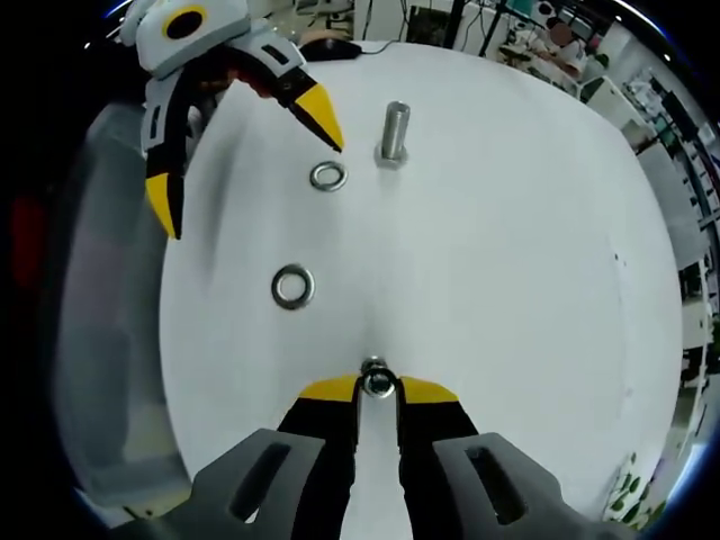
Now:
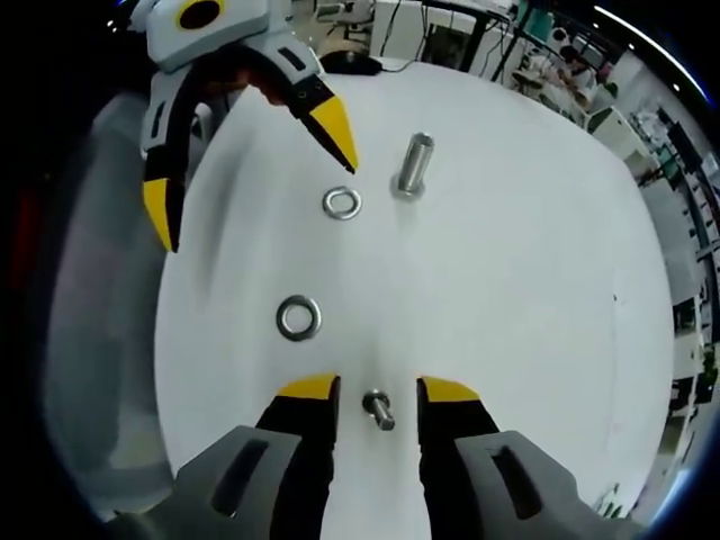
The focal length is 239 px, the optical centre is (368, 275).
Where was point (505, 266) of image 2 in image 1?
[496, 224]
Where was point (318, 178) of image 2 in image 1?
[306, 156]
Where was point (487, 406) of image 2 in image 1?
[489, 366]
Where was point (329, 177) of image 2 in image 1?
[316, 155]
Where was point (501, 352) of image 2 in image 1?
[498, 310]
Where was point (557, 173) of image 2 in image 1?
[545, 137]
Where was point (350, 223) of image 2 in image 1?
[338, 193]
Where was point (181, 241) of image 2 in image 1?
[183, 228]
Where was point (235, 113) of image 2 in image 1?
[224, 107]
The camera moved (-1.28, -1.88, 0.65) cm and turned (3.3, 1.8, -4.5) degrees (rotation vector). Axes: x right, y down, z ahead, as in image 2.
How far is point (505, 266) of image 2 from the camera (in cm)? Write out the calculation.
Same point in image 1: (496, 224)
Lens distortion: too large to triangulate
Estimated depth ≈ 20.8 cm
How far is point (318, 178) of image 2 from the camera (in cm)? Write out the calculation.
Same point in image 1: (306, 156)
Lens distortion: too large to triangulate
Estimated depth ≈ 21.8 cm
